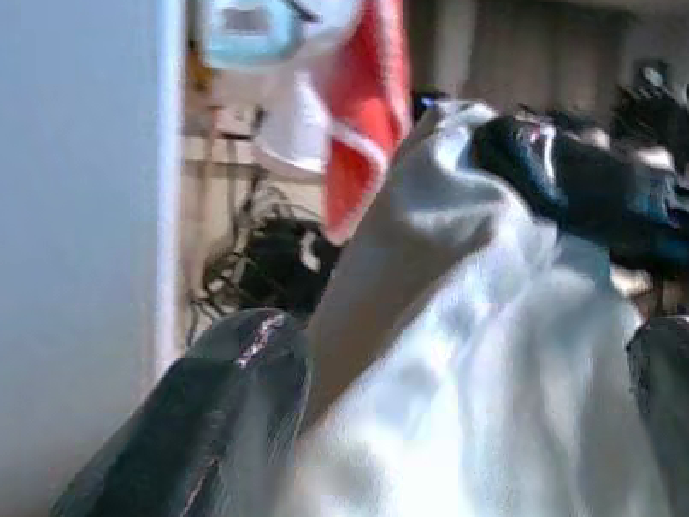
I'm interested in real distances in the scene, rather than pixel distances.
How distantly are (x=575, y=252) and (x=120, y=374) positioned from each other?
19.7cm

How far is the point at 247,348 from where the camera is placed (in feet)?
0.279

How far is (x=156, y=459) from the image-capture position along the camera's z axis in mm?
65

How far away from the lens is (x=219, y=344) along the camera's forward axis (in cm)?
8.7

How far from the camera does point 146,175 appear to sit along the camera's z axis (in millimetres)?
294

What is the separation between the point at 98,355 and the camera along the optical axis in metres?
0.298

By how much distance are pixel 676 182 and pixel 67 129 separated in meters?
0.227

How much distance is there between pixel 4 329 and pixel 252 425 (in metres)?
0.245

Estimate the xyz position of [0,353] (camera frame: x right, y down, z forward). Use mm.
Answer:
(-136, 38, 287)

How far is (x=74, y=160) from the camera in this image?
0.286 meters

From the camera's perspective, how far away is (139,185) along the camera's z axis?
294mm

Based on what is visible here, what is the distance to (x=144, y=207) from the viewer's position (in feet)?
0.969

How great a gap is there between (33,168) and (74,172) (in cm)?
1.5

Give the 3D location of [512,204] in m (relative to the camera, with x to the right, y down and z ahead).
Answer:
(0.046, -0.015, 0.187)

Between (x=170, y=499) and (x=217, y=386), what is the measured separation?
0.017 meters

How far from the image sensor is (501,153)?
20.5cm

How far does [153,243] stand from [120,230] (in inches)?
0.54

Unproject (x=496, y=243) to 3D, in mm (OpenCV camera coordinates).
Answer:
(38, -4, 172)
